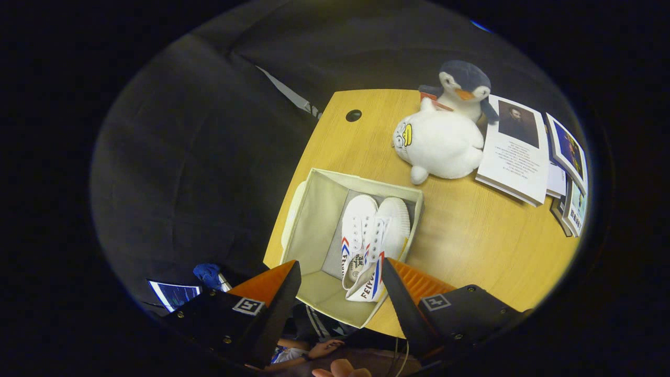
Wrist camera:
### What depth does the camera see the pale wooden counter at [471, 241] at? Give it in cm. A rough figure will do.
approx. 26 cm

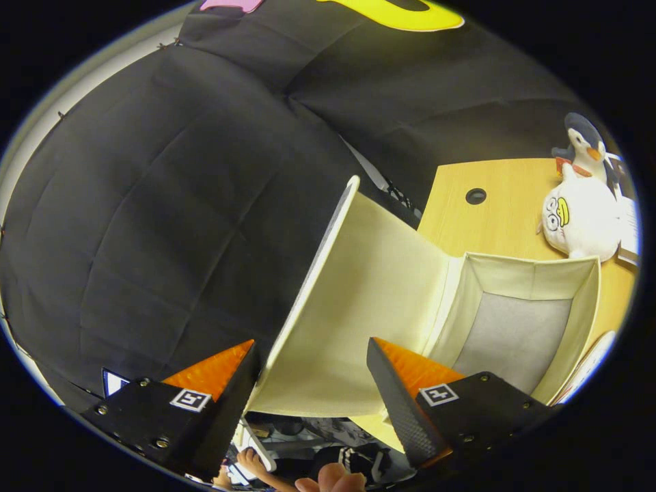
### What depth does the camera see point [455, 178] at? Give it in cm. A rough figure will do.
approx. 57 cm

